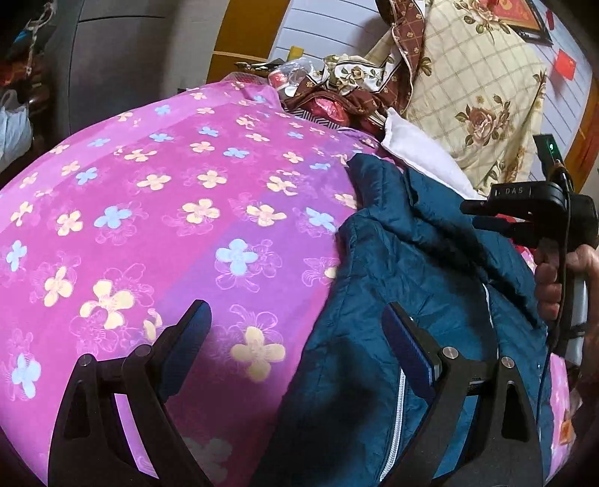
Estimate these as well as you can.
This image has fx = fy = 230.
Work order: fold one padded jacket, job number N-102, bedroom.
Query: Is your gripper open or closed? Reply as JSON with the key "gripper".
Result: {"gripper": "open"}
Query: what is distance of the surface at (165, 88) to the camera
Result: ~103.0 cm
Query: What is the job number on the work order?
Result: N-102
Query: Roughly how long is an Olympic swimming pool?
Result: 50 metres
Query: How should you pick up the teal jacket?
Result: Pinch a fold of the fabric and lift gently.
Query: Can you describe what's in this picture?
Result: A dark teal padded jacket lies on a bed with a pink and purple flowered sheet, with a white pillow and a cream floral cloth behind it and a hand holding a black device at the right.
